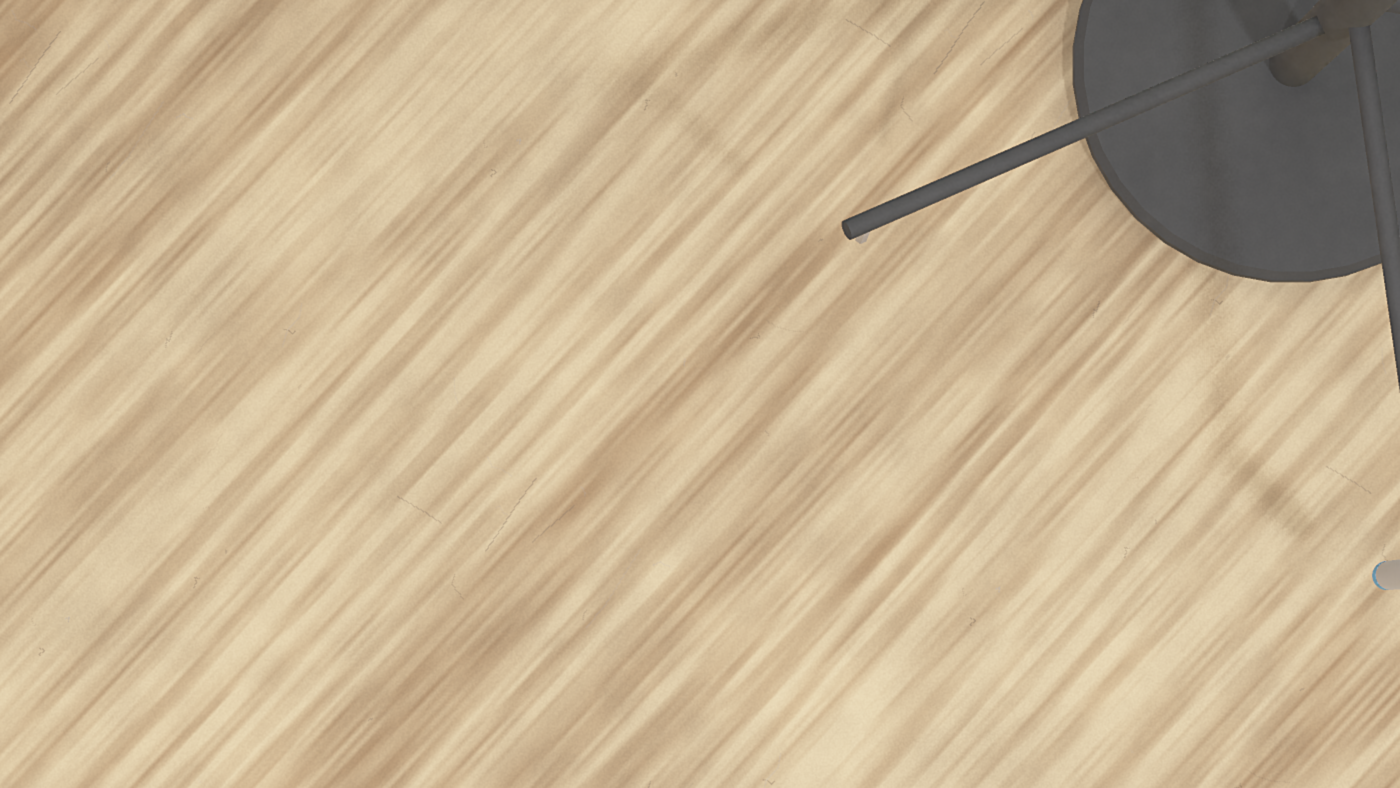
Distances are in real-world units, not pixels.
Find the distance between the spot at pixel <1171, 22> and the spot at pixel <265, 508>.
0.36 meters
Is the spot at pixel <1376, 258> more than 4 meters from where the picture was taken? (Y/N)
N
Give the depth of the spot at pixel <1171, 22> relative to the camera.
1.52 meters
camera to the spot at pixel <265, 508> distance pls
1.52 meters
Please determine how far apart the spot at pixel <884, 266> and the spot at pixel <1376, 258> are.
0.17 meters
Depth reading at the spot at pixel <851, 576>?
1.52 meters
Depth estimate for the spot at pixel <884, 266>, please.
1.53 meters
Say the depth of the spot at pixel <1338, 174>.
1.51 meters
